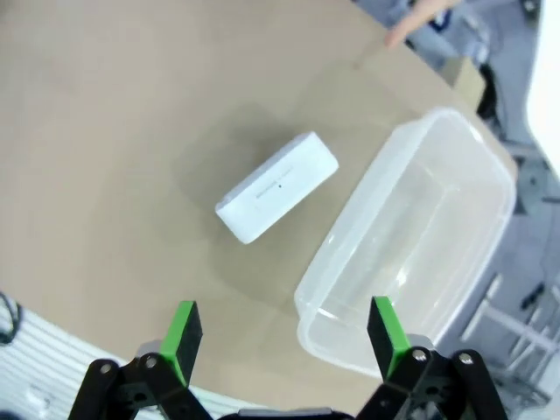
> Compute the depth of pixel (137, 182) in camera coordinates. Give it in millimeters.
Roughly 352 mm.
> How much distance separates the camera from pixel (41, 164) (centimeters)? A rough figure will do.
Looks like 32 cm.
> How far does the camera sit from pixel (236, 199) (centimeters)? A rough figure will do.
About 31 cm from the camera.
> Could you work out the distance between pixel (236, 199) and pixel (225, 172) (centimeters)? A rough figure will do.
They're about 7 cm apart.
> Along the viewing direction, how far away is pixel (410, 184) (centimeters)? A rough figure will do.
44 cm from the camera.
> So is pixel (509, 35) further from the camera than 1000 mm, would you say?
Yep
